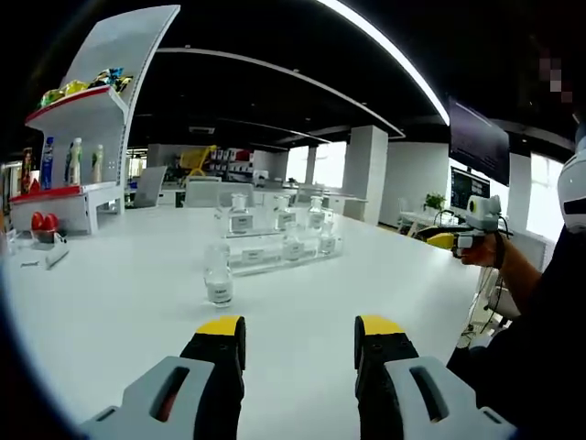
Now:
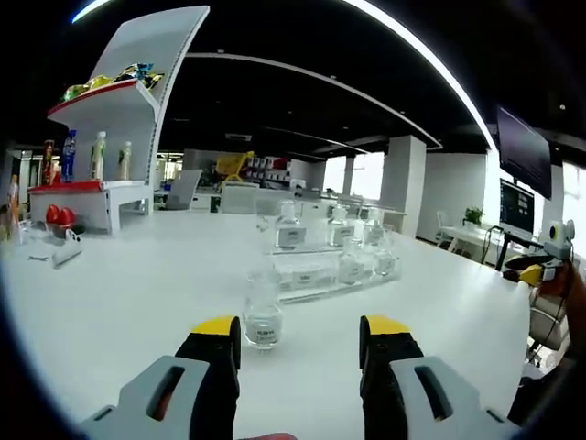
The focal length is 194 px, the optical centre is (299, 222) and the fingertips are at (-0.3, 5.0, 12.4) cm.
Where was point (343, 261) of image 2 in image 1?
[286, 242]
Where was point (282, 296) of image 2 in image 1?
[234, 271]
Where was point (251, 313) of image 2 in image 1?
[210, 277]
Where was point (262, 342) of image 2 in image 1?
[219, 301]
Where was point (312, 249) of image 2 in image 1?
[259, 233]
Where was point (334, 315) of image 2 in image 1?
[278, 284]
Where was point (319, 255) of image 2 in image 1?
[265, 237]
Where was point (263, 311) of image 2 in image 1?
[219, 276]
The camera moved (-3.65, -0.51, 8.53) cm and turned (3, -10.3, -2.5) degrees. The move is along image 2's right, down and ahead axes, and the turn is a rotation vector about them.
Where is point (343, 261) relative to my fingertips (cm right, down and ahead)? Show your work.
Match in image 1: (286, 242)
Lens distortion: too large to triangulate
Depth ≈ 35.5 cm
Right of the camera ≈ 8.4 cm
Down from the camera ≈ 7.3 cm
Offset = (right, down, depth) − fingertips = (8.4, 7.3, 35.5) − (-0.3, 5.0, 12.4) = (8.7, 2.3, 23.1) cm
Between the fingers? no
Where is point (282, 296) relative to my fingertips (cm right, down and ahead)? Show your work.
Match in image 1: (234, 271)
Lens distortion: too large to triangulate
Depth ≈ 29.4 cm
Right of the camera ≈ -2.7 cm
Down from the camera ≈ 11.8 cm
Offset = (right, down, depth) − fingertips = (-2.7, 11.8, 29.4) − (-0.3, 5.0, 12.4) = (-2.4, 6.8, 17.0) cm
Between the fingers? no
